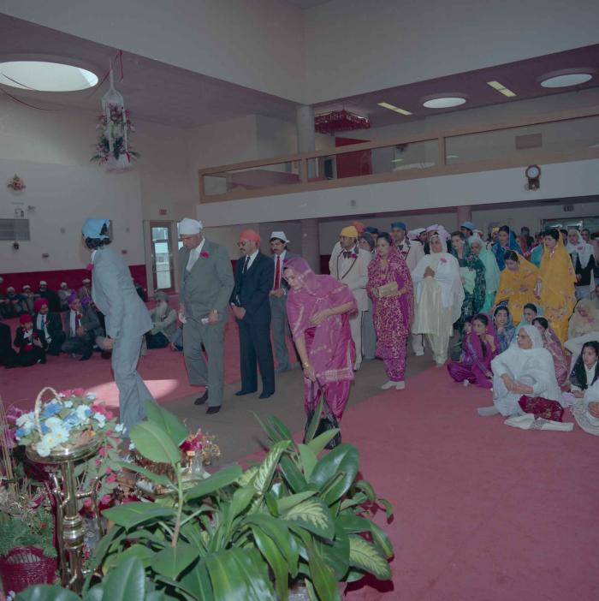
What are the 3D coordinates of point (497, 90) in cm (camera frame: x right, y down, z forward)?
(461, -489, 1341)

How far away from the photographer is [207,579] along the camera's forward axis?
1.46 metres

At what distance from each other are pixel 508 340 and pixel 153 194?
12.4 m

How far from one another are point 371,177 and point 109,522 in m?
9.12

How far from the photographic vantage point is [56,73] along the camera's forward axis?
10.5m

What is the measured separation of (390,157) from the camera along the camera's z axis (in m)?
10.5

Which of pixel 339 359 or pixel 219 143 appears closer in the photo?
pixel 339 359

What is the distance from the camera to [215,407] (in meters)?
4.66

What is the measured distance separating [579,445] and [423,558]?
5.75ft

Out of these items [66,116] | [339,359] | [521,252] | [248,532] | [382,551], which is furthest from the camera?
[66,116]

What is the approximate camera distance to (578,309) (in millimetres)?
5309

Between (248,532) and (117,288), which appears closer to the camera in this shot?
(248,532)

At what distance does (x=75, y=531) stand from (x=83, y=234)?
2.45 metres

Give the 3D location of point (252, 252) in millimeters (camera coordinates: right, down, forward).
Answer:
(-413, -428, 5098)

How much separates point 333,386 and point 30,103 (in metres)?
12.1

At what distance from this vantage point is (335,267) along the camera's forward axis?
255 inches

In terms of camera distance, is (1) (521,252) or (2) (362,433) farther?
(1) (521,252)

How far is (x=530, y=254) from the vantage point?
8602 millimetres

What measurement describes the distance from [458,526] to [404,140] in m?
8.47

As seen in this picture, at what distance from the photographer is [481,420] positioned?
424 cm

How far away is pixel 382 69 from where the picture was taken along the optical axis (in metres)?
11.7

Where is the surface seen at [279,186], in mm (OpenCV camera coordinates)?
(-413, -2347, 11836)

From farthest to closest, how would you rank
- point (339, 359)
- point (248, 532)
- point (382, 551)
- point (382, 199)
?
point (382, 199)
point (339, 359)
point (382, 551)
point (248, 532)
